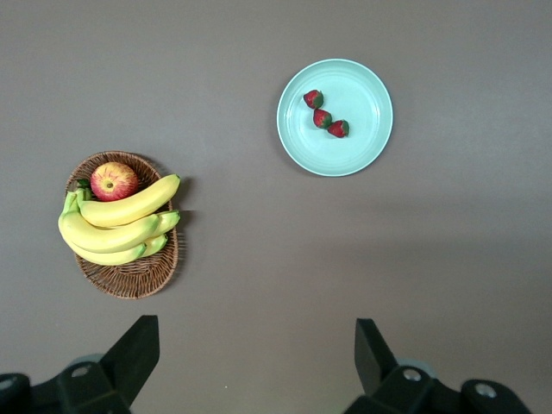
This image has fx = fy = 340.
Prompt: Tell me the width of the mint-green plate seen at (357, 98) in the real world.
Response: 19.9 centimeters, roughly.

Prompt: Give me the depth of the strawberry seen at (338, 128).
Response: Approximately 57.3 centimeters.

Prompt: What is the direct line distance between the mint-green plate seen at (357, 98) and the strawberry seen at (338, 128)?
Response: Approximately 6.9 centimeters.

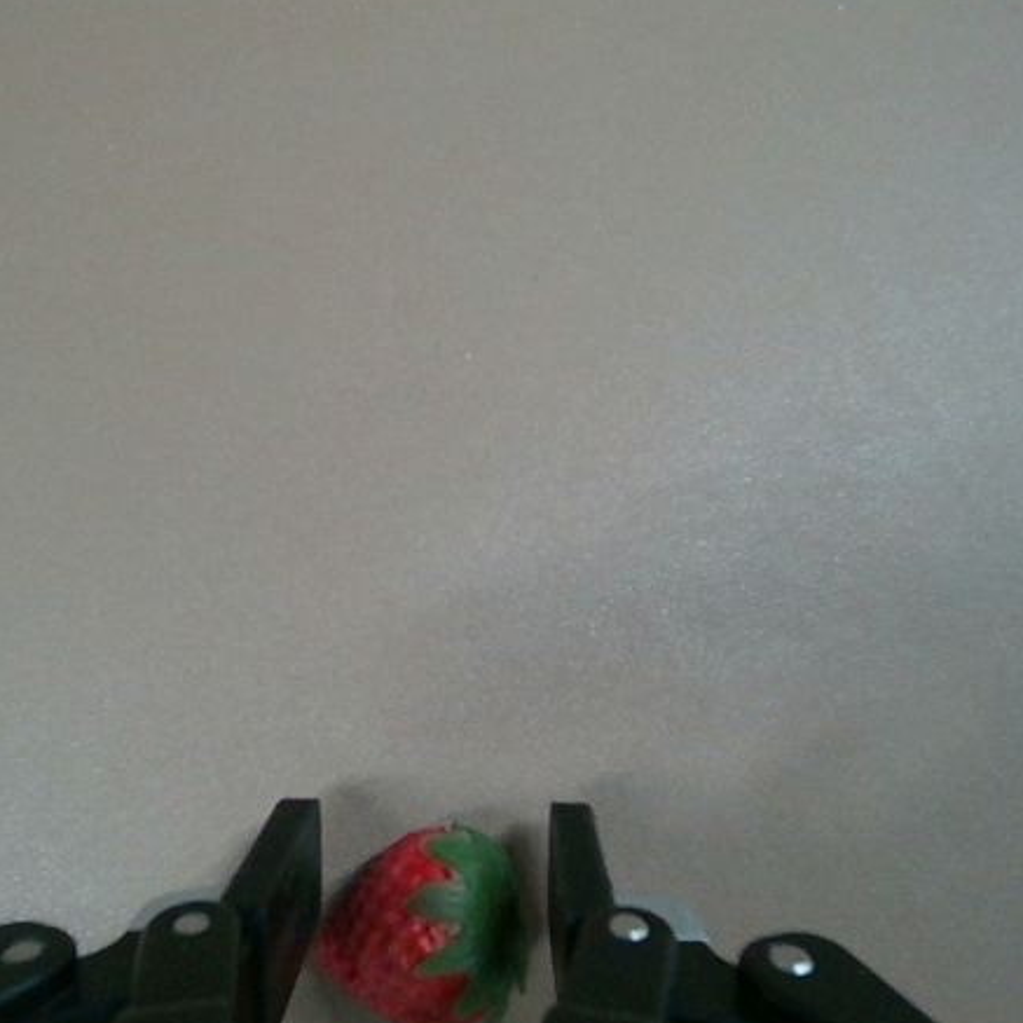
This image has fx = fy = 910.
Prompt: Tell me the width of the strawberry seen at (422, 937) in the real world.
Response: 3.3 centimeters, roughly.

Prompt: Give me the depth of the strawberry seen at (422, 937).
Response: Approximately 14.0 centimeters.

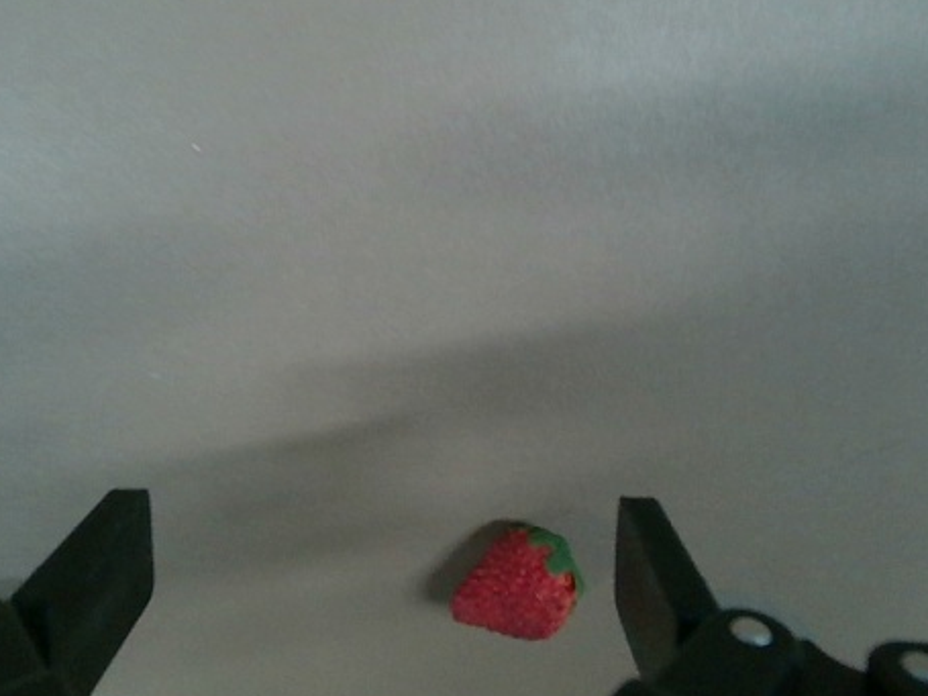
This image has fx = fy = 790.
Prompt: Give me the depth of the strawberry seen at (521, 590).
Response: Approximately 22.8 centimeters.

